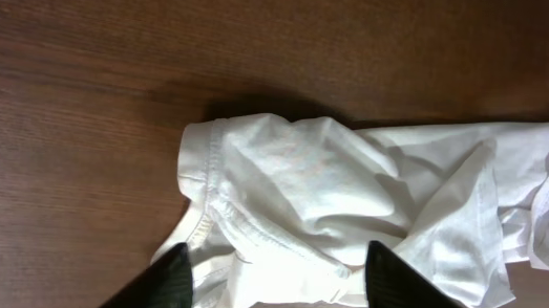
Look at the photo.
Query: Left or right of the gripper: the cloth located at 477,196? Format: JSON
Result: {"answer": "right"}
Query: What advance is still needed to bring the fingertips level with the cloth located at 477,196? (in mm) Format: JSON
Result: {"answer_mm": 154}
